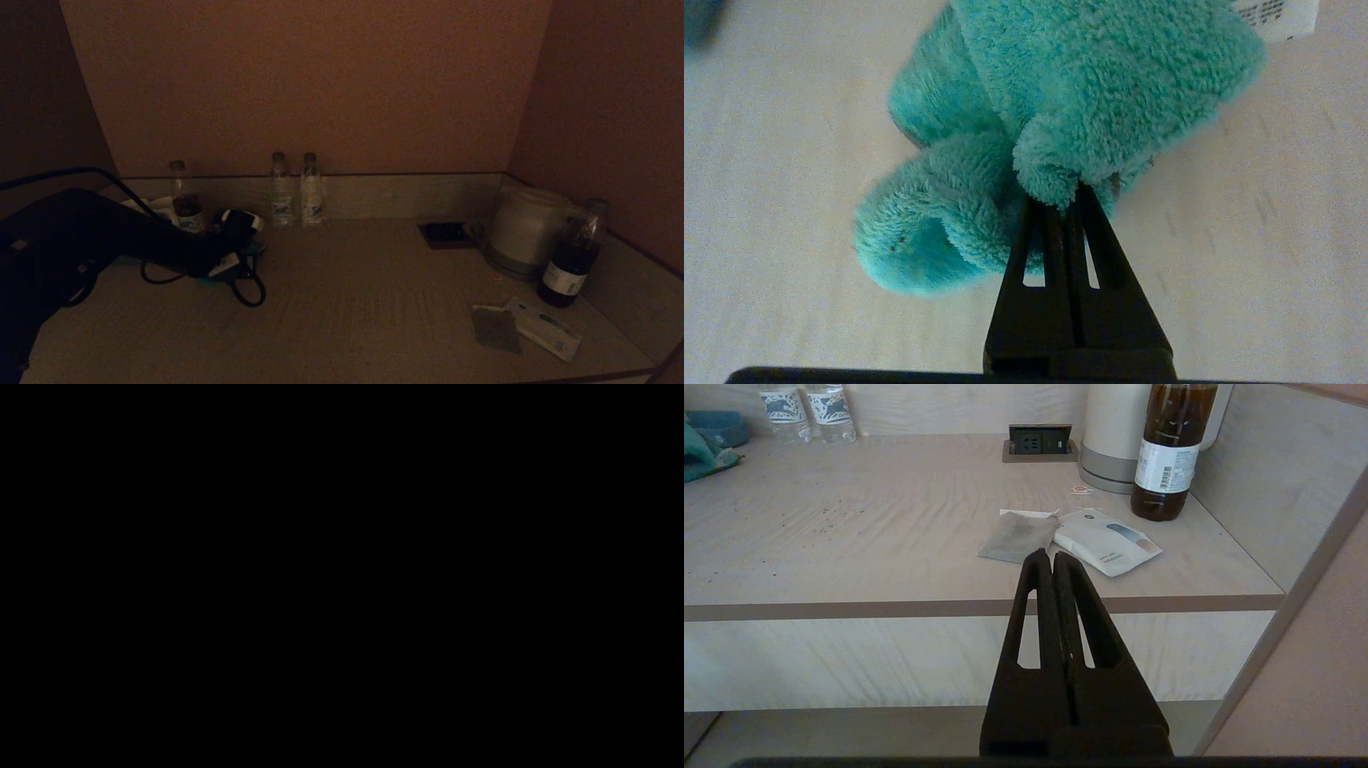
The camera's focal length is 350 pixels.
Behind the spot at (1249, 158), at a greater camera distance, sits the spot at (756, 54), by 4.7 centimetres.
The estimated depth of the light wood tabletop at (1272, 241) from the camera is 12.9 centimetres.
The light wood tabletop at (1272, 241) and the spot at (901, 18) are 18.3 centimetres apart.
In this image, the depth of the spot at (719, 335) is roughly 15.3 centimetres.
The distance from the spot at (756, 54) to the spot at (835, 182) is 9.0 centimetres.
